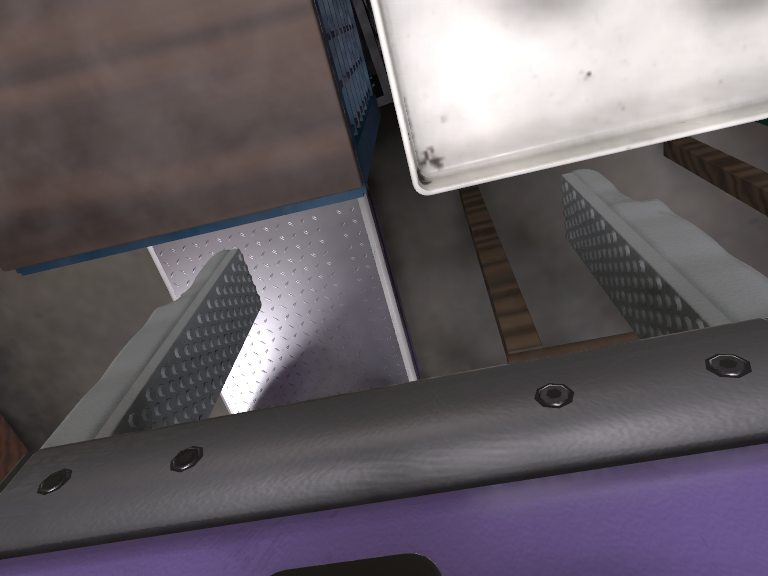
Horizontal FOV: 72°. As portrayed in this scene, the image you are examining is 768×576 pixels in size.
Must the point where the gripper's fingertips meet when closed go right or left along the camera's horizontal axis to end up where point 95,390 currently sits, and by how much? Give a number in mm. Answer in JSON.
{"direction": "left", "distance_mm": 71}

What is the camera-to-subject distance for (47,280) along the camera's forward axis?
1465mm

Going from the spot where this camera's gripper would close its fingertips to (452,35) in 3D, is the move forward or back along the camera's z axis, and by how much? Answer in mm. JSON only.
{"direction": "forward", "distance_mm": 145}

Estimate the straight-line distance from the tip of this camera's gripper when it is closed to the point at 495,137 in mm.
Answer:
206

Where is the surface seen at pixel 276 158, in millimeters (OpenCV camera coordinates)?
(-73, -88, 362)

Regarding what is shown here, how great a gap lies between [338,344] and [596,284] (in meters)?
0.702

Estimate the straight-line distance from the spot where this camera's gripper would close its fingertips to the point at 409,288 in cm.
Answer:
125.6

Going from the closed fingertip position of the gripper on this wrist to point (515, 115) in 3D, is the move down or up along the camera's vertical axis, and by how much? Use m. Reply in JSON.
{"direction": "up", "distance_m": 0.099}

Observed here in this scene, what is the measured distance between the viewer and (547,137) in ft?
1.174

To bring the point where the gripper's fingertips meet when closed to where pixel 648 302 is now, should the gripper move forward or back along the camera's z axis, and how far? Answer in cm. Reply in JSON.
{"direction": "back", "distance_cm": 7.1}

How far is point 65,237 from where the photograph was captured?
396 millimetres

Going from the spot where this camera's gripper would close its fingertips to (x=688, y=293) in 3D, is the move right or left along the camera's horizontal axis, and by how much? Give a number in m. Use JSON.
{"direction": "right", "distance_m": 0.050}

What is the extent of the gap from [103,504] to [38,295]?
169.7 centimetres

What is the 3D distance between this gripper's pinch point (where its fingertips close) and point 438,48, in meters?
0.203

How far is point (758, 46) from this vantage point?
328mm

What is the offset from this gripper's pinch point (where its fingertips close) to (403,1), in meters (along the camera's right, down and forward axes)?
(0.006, -0.159, 0.138)

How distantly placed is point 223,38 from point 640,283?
30.4cm

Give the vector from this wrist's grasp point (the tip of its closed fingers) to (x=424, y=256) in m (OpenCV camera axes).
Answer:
(0.100, -0.067, 1.208)

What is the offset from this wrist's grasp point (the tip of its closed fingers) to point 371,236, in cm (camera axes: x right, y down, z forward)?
(-3.4, -9.8, 98.3)

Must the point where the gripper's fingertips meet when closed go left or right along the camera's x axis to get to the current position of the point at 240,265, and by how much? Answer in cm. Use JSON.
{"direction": "left", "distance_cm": 5.5}
